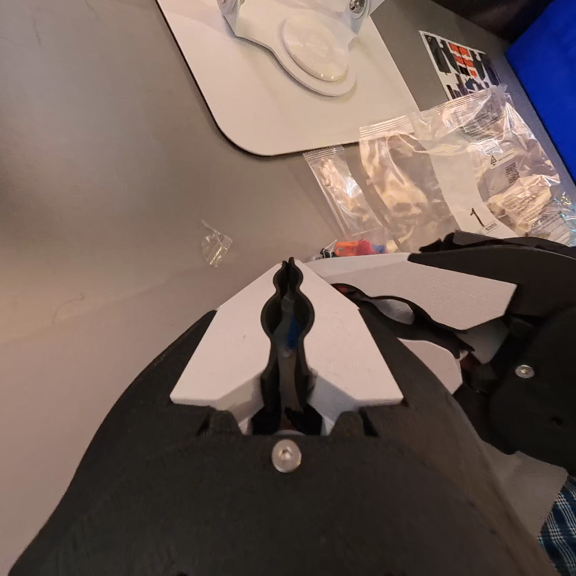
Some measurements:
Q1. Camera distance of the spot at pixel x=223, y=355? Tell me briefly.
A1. Roughly 3.0 inches.

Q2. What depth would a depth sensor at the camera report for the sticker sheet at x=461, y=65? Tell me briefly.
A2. Depth: 13.0 inches.

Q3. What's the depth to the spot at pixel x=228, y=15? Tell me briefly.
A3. Around 6.9 inches.

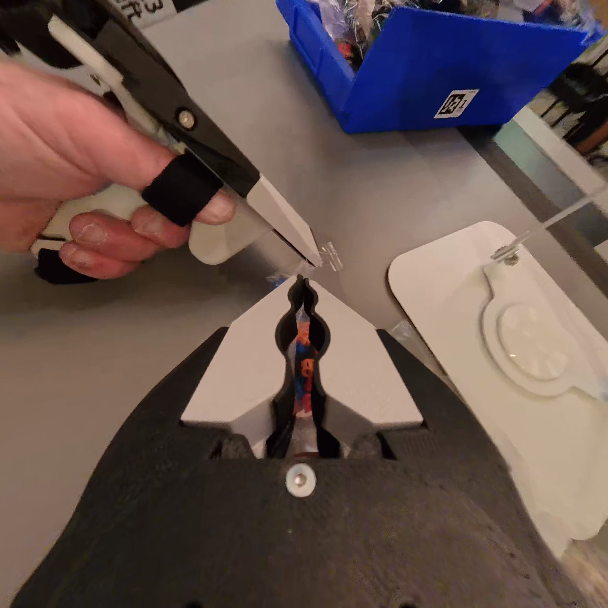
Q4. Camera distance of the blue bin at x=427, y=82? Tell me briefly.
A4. Roughly 9.9 inches.

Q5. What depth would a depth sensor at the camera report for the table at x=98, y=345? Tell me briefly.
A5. Depth: 6.0 inches.

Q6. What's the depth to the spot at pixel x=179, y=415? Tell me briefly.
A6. Around 2.6 inches.

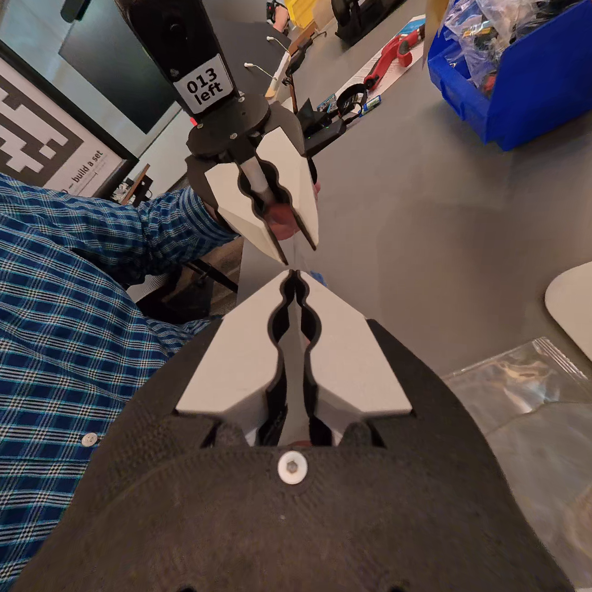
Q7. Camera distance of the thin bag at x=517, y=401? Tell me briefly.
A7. Roughly 6.6 inches.

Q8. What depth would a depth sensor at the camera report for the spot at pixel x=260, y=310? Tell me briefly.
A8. Depth: 3.9 inches.

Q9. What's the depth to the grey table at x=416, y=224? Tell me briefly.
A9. Around 11.4 inches.

